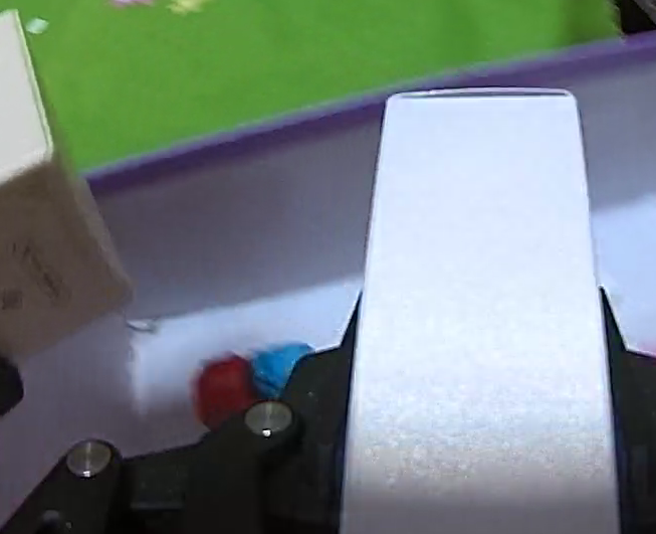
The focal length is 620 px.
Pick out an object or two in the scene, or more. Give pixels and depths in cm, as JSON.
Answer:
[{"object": "white box", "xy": [482, 320], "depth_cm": 8.5}]

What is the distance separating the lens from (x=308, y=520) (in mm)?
76

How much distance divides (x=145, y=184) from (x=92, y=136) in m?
0.038

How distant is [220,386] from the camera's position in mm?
246

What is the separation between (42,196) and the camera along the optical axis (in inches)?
3.89

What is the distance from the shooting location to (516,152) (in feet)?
0.320

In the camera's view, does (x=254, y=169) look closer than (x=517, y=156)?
No

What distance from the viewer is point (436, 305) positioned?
0.288ft

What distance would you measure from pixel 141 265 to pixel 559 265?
0.194 m

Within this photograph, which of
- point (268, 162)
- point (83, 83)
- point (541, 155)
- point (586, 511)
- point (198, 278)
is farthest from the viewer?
point (198, 278)

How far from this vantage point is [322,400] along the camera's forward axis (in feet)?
0.299

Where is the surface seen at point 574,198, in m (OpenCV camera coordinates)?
(0.039, -0.010, 0.091)

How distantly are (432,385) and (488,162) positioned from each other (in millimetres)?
39

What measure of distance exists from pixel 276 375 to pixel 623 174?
0.172 meters

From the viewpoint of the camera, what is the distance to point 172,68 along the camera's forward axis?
22.9 centimetres

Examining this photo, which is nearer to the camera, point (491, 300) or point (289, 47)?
point (491, 300)

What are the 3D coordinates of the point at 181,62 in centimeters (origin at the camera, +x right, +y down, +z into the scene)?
(-6.0, -7.6, 23.0)

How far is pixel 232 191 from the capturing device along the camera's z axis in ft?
0.705
